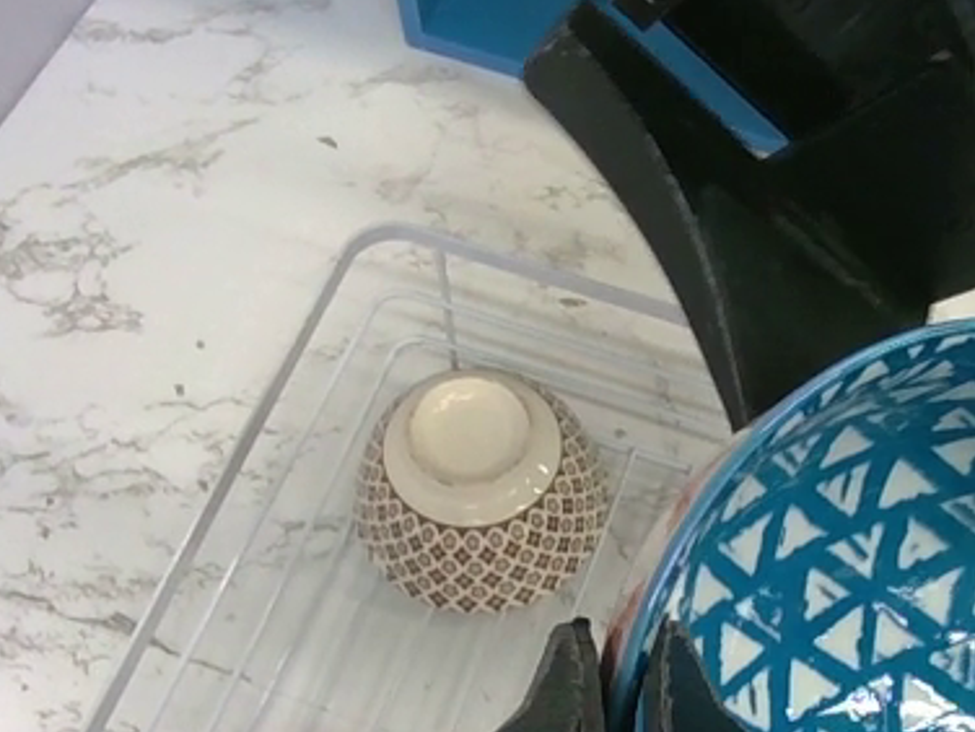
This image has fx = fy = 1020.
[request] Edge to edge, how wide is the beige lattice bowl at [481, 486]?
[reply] 10.4cm
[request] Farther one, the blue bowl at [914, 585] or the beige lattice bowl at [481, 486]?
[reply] The beige lattice bowl
